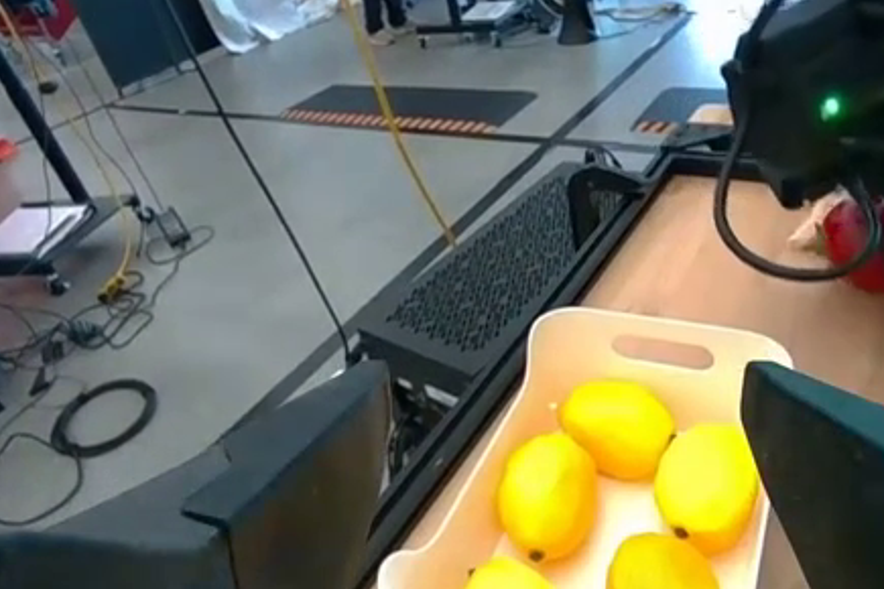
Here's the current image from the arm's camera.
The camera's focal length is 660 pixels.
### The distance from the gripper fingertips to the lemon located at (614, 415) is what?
The straight-line distance between the gripper tips and the lemon located at (614, 415) is 255 millimetres.

